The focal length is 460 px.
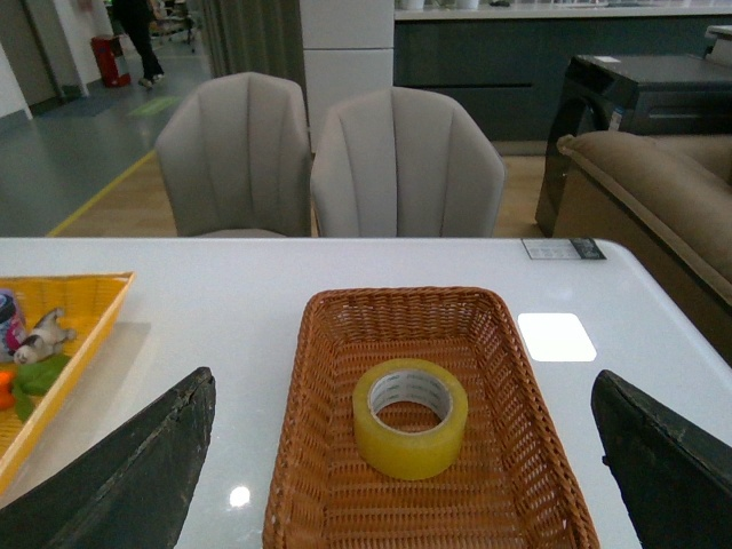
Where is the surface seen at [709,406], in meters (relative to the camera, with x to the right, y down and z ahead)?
(0.398, 0.147, 0.522)

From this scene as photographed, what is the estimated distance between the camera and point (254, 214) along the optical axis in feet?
4.795

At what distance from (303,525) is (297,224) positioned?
41.92 inches

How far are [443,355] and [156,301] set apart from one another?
0.430 m

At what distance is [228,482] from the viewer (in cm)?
43.4

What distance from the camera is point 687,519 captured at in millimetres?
73

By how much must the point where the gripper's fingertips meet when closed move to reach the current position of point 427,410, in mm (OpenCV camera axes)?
(58, 118, 390)

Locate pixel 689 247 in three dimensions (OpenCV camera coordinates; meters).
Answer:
(0.720, -0.072, 1.006)

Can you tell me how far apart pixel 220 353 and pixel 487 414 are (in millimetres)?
337

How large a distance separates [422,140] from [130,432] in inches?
41.73

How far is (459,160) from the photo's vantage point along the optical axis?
1048mm

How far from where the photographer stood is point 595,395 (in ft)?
0.326

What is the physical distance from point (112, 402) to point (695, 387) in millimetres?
692

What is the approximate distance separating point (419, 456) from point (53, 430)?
0.390m

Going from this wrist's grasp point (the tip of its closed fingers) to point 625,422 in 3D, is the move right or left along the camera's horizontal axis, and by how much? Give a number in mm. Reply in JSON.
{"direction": "right", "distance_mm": 42}

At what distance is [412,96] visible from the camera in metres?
1.045

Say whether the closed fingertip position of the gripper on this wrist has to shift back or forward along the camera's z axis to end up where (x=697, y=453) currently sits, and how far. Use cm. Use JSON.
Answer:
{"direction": "back", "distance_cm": 2.8}

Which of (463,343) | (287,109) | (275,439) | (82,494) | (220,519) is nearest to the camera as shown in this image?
(82,494)

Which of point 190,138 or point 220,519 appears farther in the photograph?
point 190,138

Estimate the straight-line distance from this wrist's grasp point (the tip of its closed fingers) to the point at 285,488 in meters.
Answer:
0.302

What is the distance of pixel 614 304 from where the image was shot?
26.82 inches

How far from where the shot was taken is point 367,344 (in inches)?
22.70

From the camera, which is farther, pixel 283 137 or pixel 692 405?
pixel 283 137

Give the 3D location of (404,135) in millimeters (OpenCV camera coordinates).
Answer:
(90, -339, 1069)

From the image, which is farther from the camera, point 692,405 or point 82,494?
point 692,405

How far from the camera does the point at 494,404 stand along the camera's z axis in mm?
489

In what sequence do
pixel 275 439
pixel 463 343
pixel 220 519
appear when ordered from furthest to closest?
pixel 463 343
pixel 275 439
pixel 220 519
